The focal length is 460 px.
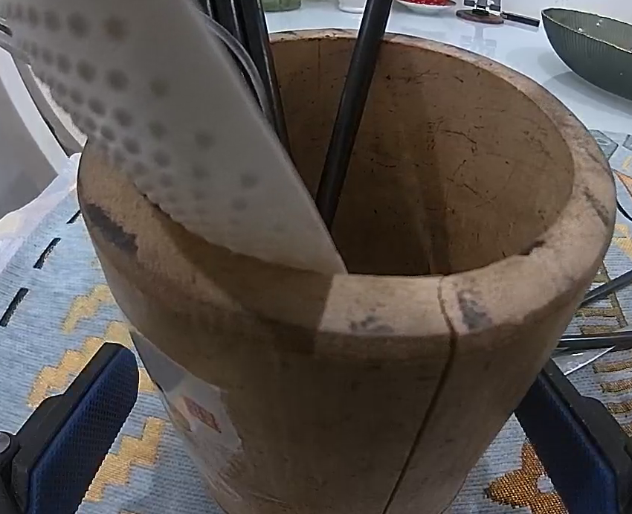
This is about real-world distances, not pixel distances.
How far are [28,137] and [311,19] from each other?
0.52m

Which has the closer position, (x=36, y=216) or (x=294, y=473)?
(x=294, y=473)

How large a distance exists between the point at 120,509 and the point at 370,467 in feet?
0.39

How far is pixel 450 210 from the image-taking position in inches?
4.64

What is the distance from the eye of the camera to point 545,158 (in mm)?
80

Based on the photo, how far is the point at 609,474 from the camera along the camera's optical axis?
6.4cm

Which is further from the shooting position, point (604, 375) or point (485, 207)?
point (604, 375)

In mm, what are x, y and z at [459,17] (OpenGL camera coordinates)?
(275, 451, -753)

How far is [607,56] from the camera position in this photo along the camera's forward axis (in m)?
0.40

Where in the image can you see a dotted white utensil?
[100, 16]

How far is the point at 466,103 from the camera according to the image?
3.94 inches

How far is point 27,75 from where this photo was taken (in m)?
0.34

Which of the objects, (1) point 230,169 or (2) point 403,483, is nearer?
(1) point 230,169

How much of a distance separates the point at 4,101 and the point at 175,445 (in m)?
0.34

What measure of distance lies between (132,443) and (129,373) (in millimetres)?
66

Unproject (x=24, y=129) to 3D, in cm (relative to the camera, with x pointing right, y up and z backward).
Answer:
(-25.9, 10.7, -33.3)

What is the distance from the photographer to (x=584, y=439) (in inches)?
2.92

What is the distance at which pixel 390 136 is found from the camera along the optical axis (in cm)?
11.8
